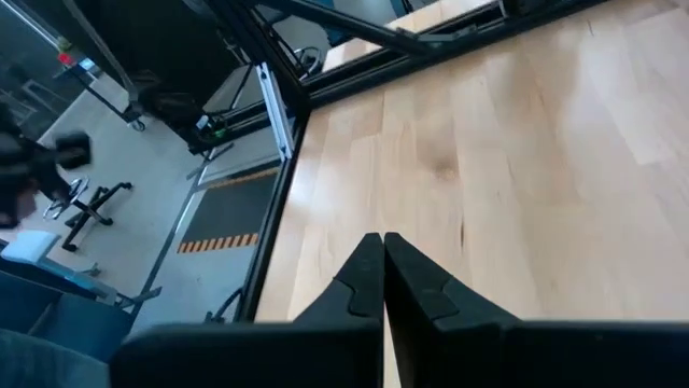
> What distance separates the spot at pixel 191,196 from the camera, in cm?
Roughly 225.7 centimetres from the viewpoint.
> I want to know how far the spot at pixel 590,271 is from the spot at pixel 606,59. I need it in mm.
Looks like 242 millimetres.
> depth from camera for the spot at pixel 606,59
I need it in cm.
36.1 centimetres, roughly.
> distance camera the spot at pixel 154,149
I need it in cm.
It's 309.2 centimetres away.
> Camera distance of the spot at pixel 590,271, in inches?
I'd say 10.0 inches.
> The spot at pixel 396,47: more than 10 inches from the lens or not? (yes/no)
yes
